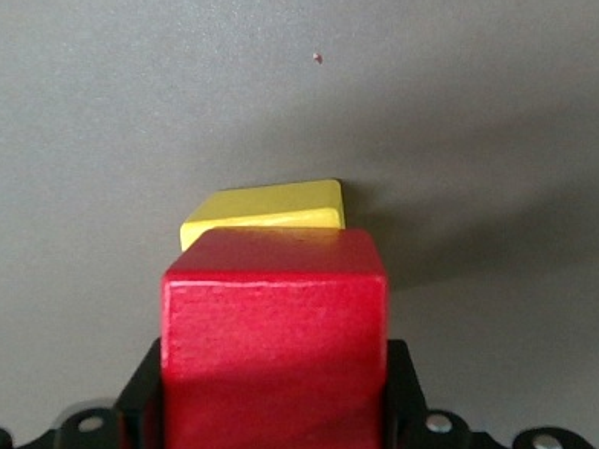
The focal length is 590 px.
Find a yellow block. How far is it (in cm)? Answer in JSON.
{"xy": [263, 209], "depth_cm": 19.4}
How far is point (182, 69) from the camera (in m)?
0.220
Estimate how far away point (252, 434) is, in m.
0.134
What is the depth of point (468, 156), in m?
0.221
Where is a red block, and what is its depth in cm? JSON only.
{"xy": [274, 355], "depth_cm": 13.3}
